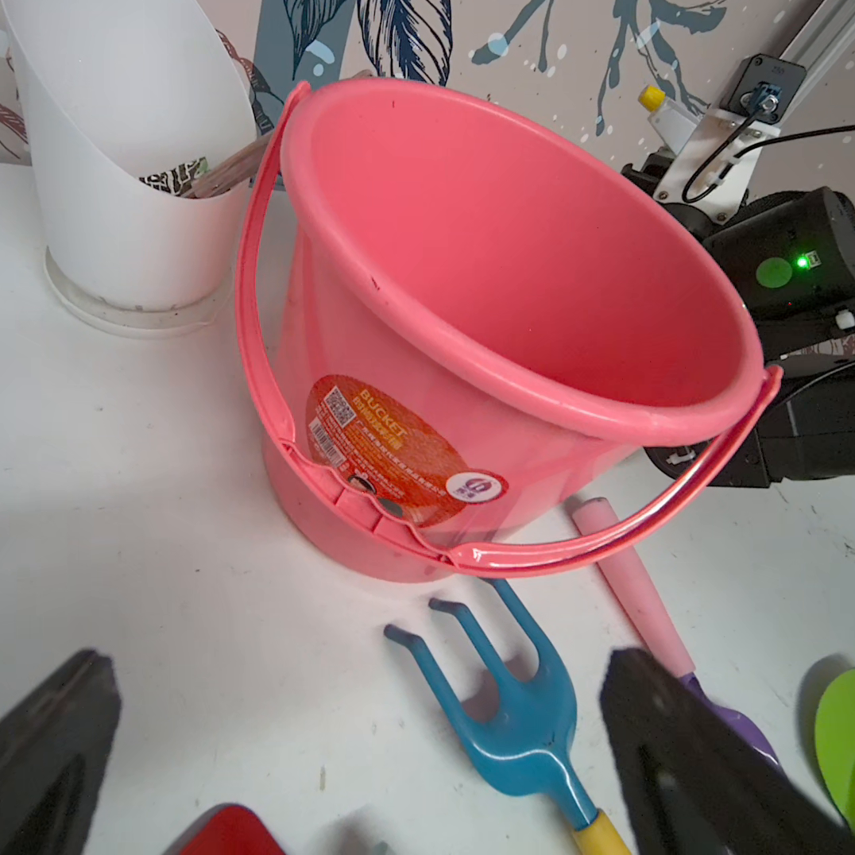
Given the location of the blue fork located at x=517, y=747, what camera-frame translation (left/right, up/down, forward/back) would bring the bucket located at x=422, y=389 to it? [millimeters] Count left and down and forward as positive. Return JSON. -> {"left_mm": -50, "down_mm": 154, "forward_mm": 62}
Is the bucket located at x=422, y=389 too wide to fit in the gripper, which opens to 340 mm? Return JSON. -> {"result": false}
